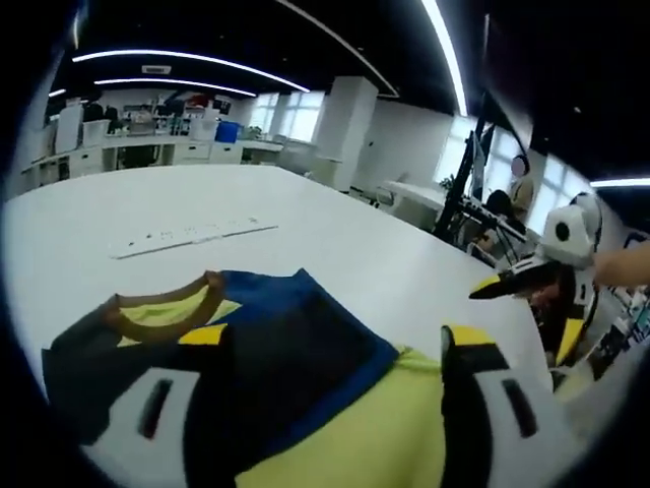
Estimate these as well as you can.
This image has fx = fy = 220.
**What is the distance between the camera and pixel x=424, y=341?
1. 22cm
2. 35cm
3. 14cm**
1

**Is pixel x=367, y=227 nearer the camera than pixel x=325, y=103, or is it the reverse?
1. pixel x=367, y=227
2. pixel x=325, y=103**
1

**Is the gap between the camera and pixel x=336, y=346 smaller than 7cm?
1. No
2. Yes**
1

**From where this photo was taken, how far away is pixel x=307, y=297?
1. 35cm
2. 23cm**
2

**How long would a straight line from pixel x=336, y=346 to pixel x=424, y=341 be?
1. 21cm
2. 6cm
3. 3cm
4. 12cm**
4

